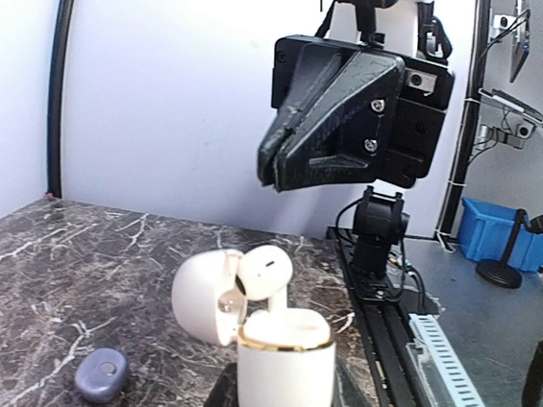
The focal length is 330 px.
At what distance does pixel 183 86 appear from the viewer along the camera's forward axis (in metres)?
0.684

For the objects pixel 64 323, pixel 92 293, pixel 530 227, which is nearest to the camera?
pixel 64 323

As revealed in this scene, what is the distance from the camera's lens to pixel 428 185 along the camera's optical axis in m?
0.726

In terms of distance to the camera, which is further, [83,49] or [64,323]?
[83,49]

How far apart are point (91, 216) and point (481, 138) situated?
2.939 ft

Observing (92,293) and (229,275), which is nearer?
(229,275)

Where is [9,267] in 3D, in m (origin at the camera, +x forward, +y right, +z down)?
(0.395, -0.409, 0.100)

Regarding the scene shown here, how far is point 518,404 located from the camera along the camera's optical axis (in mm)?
257

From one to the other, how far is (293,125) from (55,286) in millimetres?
439

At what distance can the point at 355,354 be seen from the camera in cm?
35.8

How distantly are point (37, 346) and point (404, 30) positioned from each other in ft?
1.422

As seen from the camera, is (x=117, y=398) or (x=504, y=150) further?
(x=504, y=150)

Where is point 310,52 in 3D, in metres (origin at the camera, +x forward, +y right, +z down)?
(0.144, 0.018, -0.072)

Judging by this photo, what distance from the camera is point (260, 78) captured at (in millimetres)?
669

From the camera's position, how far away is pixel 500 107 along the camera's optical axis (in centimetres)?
68.3

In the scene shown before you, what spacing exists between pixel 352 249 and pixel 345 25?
52.8 centimetres

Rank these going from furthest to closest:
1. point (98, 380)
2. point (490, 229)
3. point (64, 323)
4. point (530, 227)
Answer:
1. point (490, 229)
2. point (530, 227)
3. point (64, 323)
4. point (98, 380)

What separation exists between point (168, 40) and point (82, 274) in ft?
1.712

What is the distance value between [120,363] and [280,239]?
0.432m

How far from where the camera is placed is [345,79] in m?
0.130

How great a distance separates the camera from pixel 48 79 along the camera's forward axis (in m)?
0.660

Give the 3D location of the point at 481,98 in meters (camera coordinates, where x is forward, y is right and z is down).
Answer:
(0.639, 0.491, -0.246)

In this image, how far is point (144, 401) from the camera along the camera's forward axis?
0.837ft
